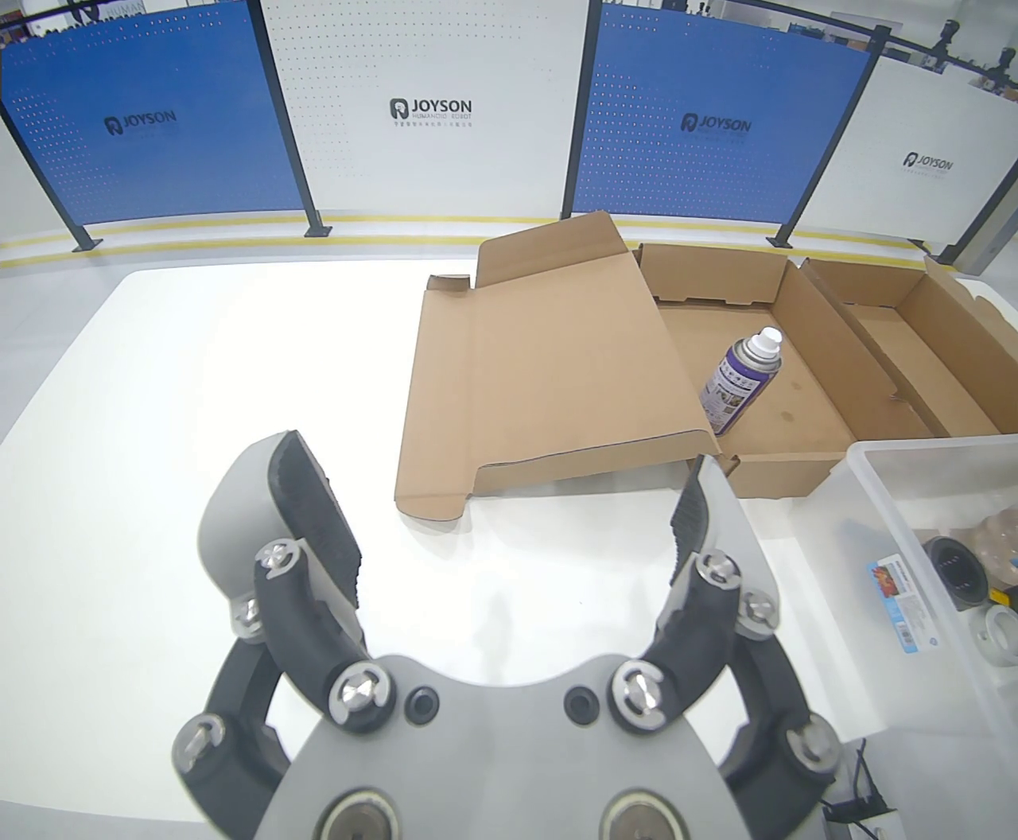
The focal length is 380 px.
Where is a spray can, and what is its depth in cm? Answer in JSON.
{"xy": [751, 363], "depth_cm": 31.2}
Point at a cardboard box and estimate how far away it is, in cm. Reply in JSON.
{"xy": [545, 371], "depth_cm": 38.3}
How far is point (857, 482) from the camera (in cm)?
25.8
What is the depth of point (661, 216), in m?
2.234
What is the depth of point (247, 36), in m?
1.486
